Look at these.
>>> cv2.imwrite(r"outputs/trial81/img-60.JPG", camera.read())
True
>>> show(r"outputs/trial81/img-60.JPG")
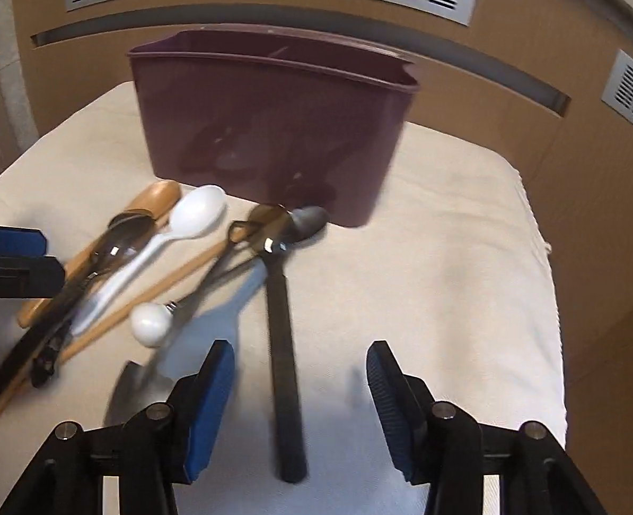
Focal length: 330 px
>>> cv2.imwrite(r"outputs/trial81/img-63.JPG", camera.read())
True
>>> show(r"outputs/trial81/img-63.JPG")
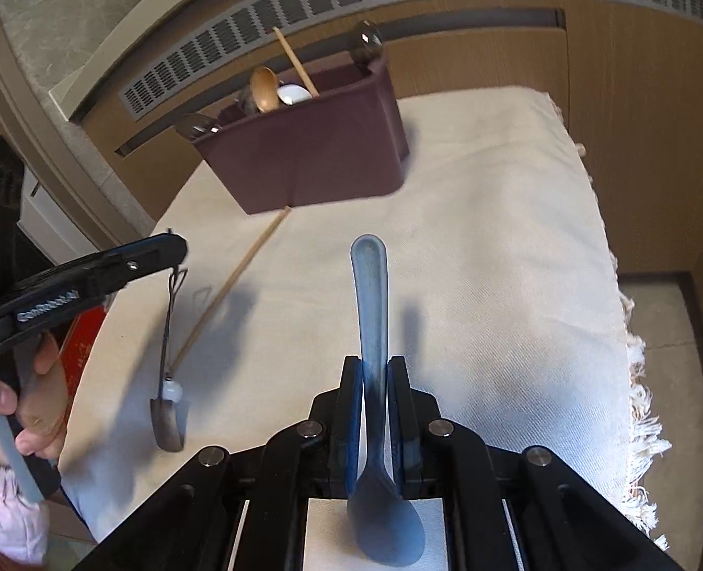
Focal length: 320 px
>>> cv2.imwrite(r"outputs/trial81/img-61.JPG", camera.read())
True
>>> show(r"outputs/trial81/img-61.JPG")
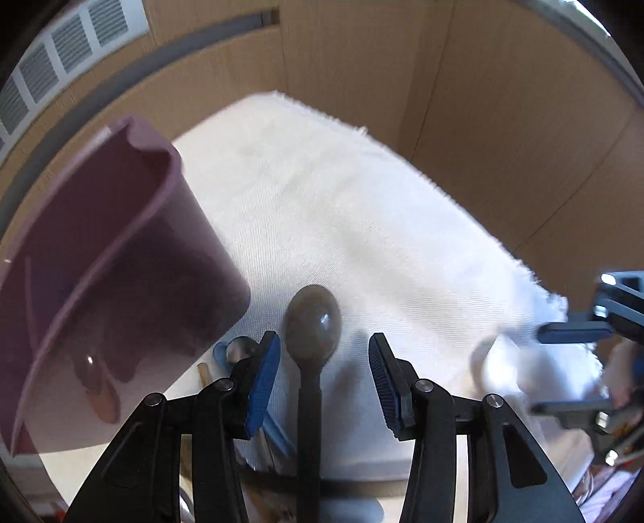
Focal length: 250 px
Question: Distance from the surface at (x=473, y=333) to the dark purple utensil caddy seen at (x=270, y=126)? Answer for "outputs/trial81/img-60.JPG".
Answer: 16.8 cm.

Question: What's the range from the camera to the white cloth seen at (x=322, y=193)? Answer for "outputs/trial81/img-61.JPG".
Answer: 18.7 cm.

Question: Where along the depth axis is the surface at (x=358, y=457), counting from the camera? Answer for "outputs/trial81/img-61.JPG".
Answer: 12.2 cm.

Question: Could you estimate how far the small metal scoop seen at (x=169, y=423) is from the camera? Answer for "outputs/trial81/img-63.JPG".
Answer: 19.4 cm.

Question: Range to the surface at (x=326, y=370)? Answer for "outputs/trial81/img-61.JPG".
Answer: 14.4 cm.

